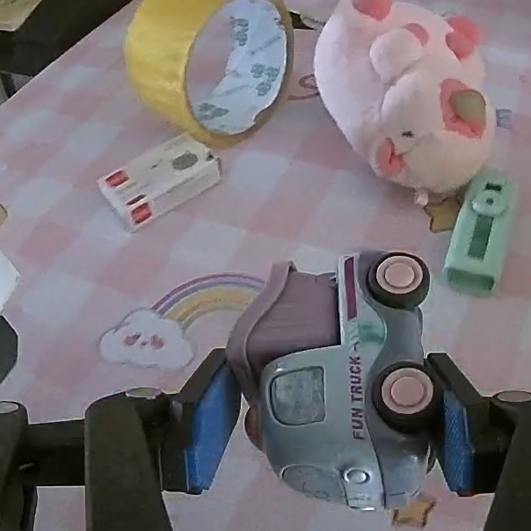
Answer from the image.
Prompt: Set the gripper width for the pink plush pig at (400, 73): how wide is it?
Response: 9.4 centimetres

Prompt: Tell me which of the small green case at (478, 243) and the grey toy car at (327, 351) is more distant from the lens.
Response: The small green case

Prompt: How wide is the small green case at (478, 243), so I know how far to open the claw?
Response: 2.4 centimetres

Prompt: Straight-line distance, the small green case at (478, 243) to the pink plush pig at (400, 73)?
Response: 8.4 centimetres

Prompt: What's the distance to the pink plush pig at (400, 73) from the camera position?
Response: 29.2 centimetres

